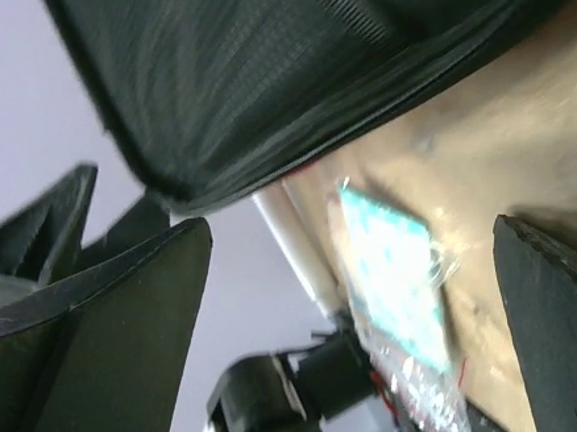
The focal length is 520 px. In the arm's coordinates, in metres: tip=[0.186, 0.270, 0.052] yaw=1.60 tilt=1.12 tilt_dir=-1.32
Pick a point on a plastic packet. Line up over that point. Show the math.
Plastic packet: pixel (394, 269)
Where the gripper would land: (468, 175)
Error right in the picture ≈ -0.009 m
Error up in the picture ≈ -0.099 m
Picture right, in the arm's axes = (cos(yaw), sin(yaw)) = (cos(1.60), sin(1.60)) = (-0.029, 1.000)
Picture up, in the arm's axes = (-sin(yaw), cos(yaw)) = (-1.000, -0.029)
Move = error right × picture right + error up × picture up = -0.009 × (-0.029, 1.000) + (-0.099) × (-1.000, -0.029) = (0.099, -0.006) m
Goal = tip + move = (0.186, 0.270) + (0.099, -0.006) = (0.285, 0.264) m
Distance to move = √(0.099² + (-0.006)²) = 0.099 m
Lined up before moving (within 0.02 m)? 0.099 ≥ 0.02, so no
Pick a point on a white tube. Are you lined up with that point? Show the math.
White tube: pixel (310, 266)
Where the gripper would land: (468, 175)
Error right in the picture ≈ -0.117 m
Error up in the picture ≈ -0.368 m
Picture right, in the arm's axes = (cos(yaw), sin(yaw)) = (cos(1.60), sin(1.60)) = (-0.029, 1.000)
Picture up, in the arm's axes = (-sin(yaw), cos(yaw)) = (-1.000, -0.029)
Move = error right × picture right + error up × picture up = -0.117 × (-0.029, 1.000) + (-0.368) × (-1.000, -0.029) = (0.371, -0.106) m
Goal = tip + move = (0.186, 0.270) + (0.371, -0.106) = (0.557, 0.164) m
Distance to move = √(0.371² + (-0.106)²) = 0.386 m
Lined up (within 0.02 m)? 0.386 ≥ 0.02, so no
